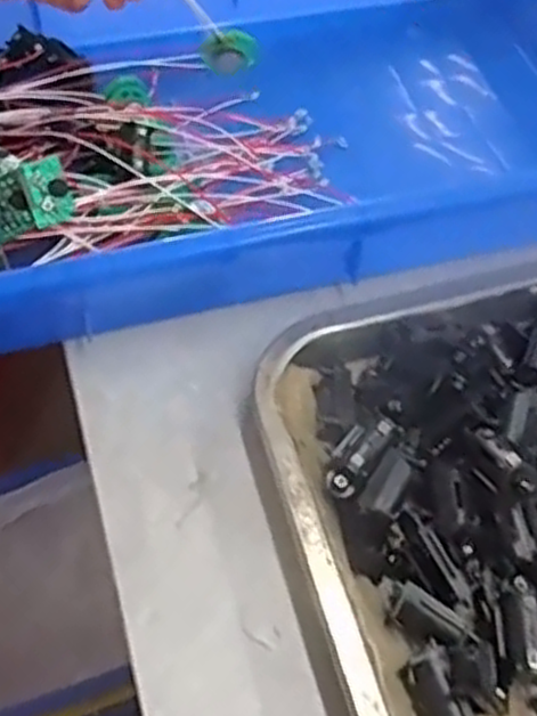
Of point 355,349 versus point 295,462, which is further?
point 355,349

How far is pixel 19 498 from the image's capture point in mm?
977

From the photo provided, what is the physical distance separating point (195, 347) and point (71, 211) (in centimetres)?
8.4

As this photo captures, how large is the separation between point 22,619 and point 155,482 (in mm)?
605

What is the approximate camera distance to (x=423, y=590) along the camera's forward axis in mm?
313

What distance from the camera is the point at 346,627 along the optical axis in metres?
0.306

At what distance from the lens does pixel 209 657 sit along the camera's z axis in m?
0.321

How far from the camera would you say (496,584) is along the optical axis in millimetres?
307

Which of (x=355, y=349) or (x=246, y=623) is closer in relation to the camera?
(x=246, y=623)

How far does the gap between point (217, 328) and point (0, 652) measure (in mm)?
608

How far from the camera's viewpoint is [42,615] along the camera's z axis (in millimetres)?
885

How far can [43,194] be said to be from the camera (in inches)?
14.56

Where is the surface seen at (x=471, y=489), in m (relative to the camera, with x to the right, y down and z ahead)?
(0.073, 0.045, 0.315)

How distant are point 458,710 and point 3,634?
2.266 feet

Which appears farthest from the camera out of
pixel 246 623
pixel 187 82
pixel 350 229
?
pixel 187 82

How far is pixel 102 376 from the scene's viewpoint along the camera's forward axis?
0.383 metres

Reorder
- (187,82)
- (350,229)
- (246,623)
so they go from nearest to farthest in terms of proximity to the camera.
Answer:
(246,623), (350,229), (187,82)

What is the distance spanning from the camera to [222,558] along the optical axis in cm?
34.1

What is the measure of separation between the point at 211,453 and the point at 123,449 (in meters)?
0.037

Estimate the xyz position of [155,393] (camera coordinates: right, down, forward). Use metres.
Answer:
(-0.049, 0.014, 0.380)

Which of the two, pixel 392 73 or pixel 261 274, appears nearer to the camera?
pixel 261 274

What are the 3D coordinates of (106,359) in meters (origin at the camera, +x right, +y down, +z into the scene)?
(-0.073, -0.001, 0.387)

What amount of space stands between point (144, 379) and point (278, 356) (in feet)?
0.206
